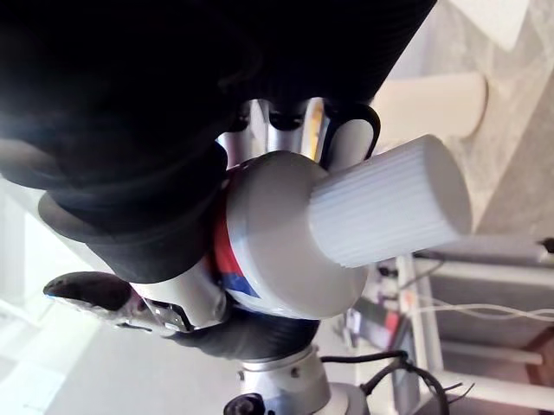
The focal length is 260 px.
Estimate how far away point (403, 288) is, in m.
0.893
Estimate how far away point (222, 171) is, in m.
0.073
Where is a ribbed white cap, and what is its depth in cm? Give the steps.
Pixel: (399, 203)
Edges: (314, 239), (462, 178)
Apparent size = sqrt((462 - 314)^2 + (239 - 178)^2) = 160 px
Real size ≈ 4.2 cm
Depth = focal length * real size / apparent size = 260 * 4.2 / 160 = 6.8 cm
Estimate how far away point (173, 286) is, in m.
0.084
